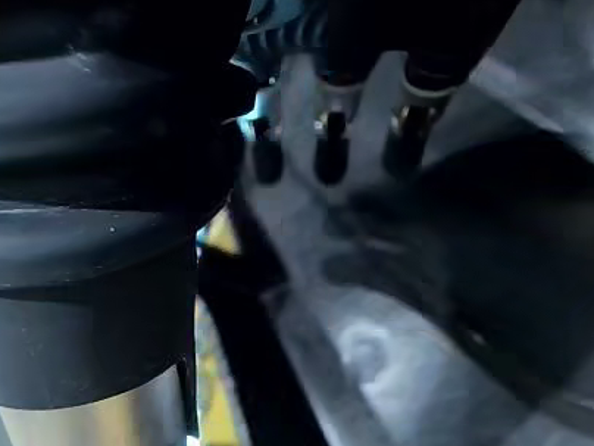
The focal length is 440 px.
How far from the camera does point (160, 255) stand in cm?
6.8

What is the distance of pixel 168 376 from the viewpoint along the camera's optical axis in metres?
0.083

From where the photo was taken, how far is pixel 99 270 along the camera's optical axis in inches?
2.36

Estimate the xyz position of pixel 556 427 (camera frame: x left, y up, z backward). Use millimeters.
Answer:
(-59, -47, -104)

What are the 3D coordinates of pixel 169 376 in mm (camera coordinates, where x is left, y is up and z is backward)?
(24, -29, -83)

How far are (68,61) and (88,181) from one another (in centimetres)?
1.6

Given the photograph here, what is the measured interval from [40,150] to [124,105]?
1.1 centimetres

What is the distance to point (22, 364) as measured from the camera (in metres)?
0.069

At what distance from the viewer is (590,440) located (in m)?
0.099

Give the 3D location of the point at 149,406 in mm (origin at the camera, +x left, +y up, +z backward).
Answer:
(28, -35, -82)

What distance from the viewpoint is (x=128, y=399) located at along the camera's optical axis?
0.079 meters

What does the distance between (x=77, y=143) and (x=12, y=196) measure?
14mm

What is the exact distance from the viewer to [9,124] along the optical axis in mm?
46

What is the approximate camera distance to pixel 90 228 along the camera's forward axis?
0.057m

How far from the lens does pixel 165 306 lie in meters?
0.075
